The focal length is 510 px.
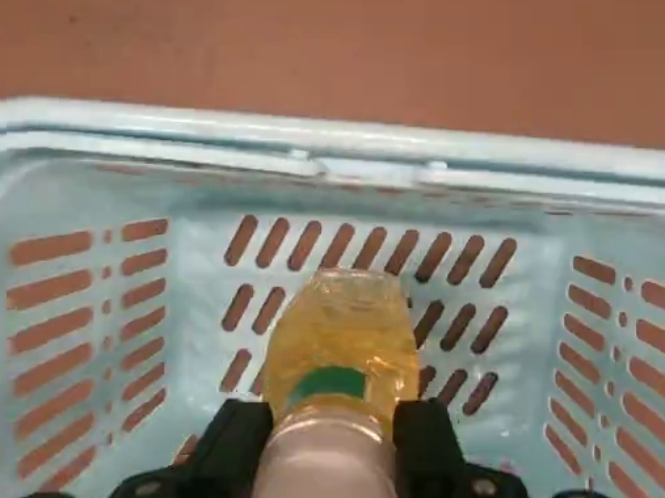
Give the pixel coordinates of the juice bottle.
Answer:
(336, 367)

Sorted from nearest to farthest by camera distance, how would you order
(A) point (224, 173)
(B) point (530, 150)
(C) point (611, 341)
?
(B) point (530, 150) < (A) point (224, 173) < (C) point (611, 341)

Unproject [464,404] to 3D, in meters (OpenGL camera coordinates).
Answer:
(0.095, -0.111, -0.355)

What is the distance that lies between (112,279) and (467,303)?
0.221 meters

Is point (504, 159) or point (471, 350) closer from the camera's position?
point (504, 159)

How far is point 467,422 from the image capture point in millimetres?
356

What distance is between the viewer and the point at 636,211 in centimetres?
17.6

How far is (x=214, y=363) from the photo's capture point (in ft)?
1.204

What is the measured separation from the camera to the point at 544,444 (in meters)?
0.324

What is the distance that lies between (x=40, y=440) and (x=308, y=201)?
19.8 centimetres

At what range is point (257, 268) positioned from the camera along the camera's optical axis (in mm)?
353

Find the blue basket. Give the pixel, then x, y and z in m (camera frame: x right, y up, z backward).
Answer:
(624, 333), at (0.152, -0.044, -0.251)

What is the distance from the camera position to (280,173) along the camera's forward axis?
17.2 cm

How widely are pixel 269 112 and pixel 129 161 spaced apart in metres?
0.172

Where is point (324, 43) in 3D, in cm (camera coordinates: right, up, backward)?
(-0.5, 13.2, -32.9)

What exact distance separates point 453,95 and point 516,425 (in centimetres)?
23.4

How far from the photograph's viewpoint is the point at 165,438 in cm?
33.7

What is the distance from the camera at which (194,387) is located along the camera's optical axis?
1.216 ft

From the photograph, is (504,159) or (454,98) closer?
(504,159)
